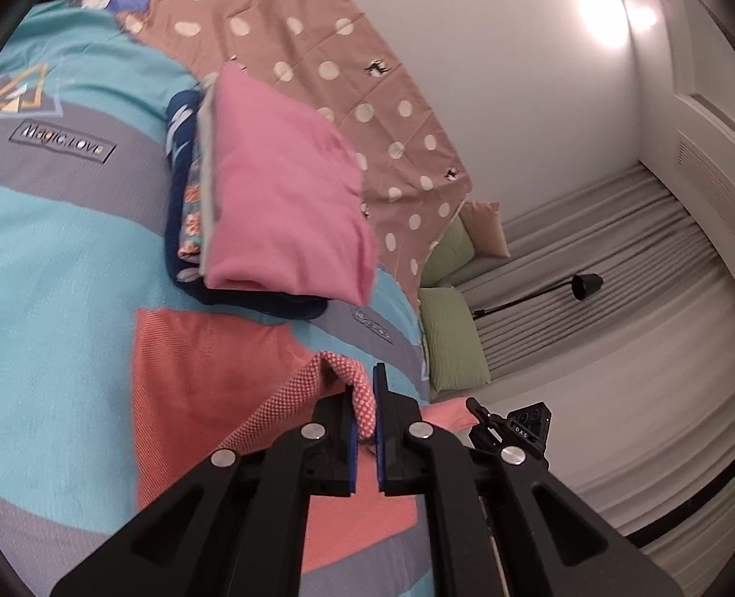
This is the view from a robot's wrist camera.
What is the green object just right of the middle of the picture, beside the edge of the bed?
Pillow
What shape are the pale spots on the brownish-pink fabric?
Round
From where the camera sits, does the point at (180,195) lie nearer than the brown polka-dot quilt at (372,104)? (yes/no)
yes
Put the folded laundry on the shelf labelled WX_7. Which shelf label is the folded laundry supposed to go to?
Shelf WX_7
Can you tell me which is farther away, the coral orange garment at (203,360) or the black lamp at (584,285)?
the black lamp
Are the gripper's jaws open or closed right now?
They are nearly closed, with only a narrow gap between them.
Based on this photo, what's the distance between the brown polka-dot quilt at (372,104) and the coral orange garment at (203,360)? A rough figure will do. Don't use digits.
ninety-nine centimetres
